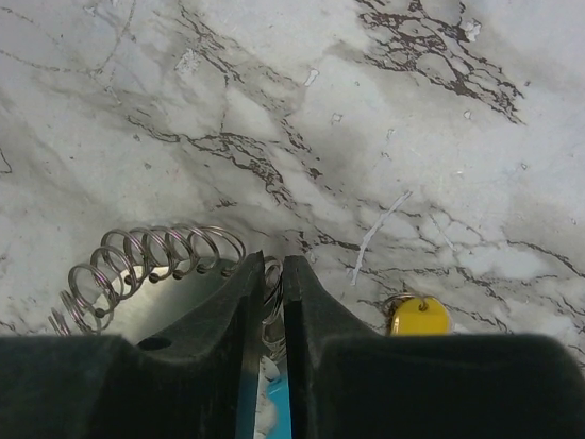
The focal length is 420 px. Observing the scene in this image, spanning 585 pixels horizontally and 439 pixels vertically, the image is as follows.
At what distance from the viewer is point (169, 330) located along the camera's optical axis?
0.082m

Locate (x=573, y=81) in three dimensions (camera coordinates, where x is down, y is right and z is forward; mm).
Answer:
(-50, 103, 150)

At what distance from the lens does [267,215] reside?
162 millimetres

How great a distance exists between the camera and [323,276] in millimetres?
167

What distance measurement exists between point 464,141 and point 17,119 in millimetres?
167

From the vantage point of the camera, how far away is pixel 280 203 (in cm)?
16.1

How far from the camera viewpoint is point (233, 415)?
2.83 inches

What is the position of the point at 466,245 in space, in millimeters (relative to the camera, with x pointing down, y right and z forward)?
(10, 68, 164)

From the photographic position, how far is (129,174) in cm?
15.9

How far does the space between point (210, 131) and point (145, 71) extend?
1.23 inches

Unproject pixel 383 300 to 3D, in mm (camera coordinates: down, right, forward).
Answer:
(32, 37, 169)

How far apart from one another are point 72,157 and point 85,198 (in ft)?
0.052

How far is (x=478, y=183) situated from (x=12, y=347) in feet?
0.517

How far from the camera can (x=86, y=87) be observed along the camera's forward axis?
0.151m

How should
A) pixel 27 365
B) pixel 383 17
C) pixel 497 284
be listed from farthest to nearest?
pixel 497 284, pixel 383 17, pixel 27 365

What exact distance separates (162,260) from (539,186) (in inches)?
5.88

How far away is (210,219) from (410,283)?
83 mm

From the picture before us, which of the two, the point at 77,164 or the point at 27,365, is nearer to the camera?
the point at 27,365

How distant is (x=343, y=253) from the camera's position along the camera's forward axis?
16.5 cm

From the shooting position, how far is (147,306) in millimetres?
171

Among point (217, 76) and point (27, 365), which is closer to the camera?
point (27, 365)

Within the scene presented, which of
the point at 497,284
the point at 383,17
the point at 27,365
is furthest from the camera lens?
the point at 497,284
